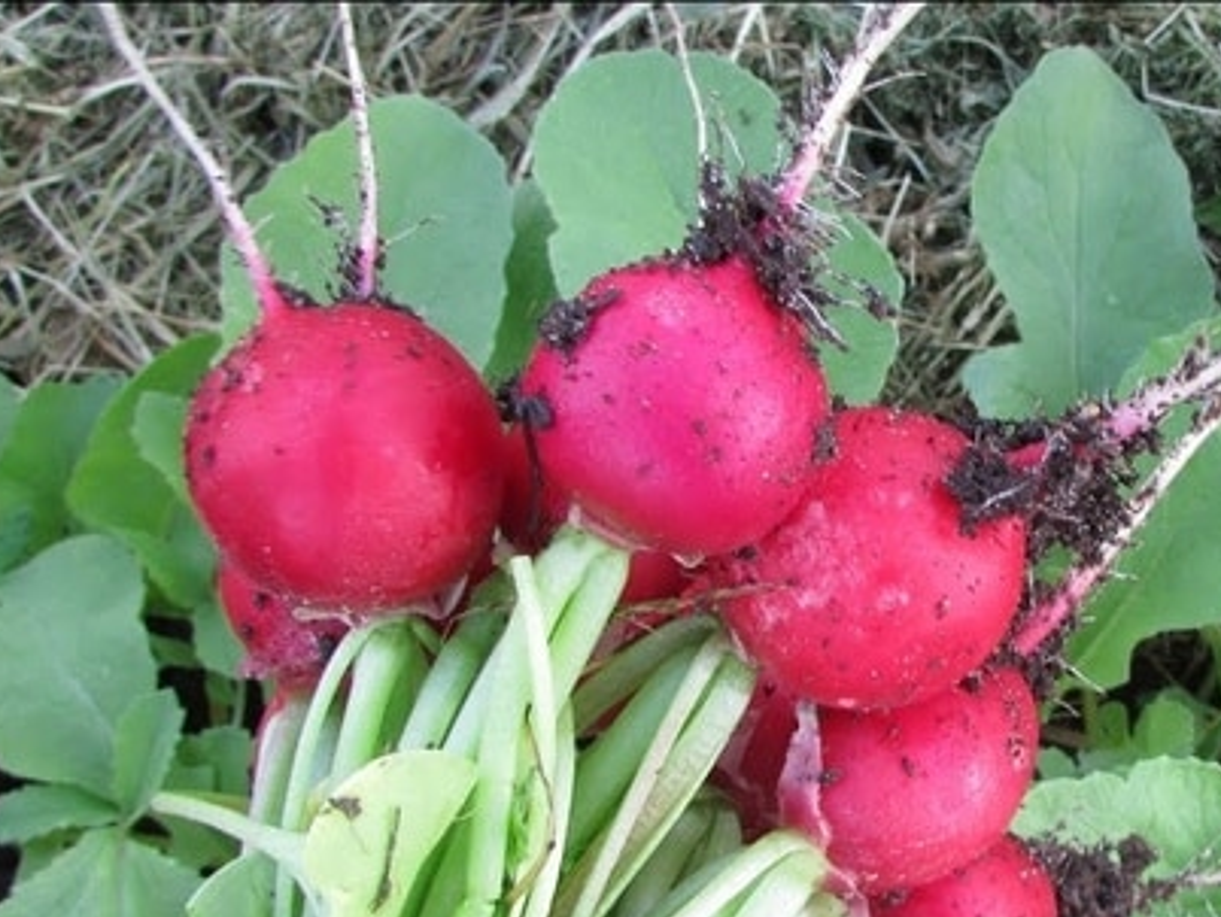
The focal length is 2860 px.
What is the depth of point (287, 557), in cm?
33.0
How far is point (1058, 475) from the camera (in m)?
0.340
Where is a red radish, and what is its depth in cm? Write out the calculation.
Location: (347, 456)
Edges: (214, 368), (487, 554)
Size in the image = √((487 − 214)² + (554 − 368)²) = 330 px
Real size ≈ 3.8 cm
Distance from the camera = focal length × real size ÷ size in the image = 2860 × 3.8 ÷ 330 = 32.9 cm
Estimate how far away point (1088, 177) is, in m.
0.413
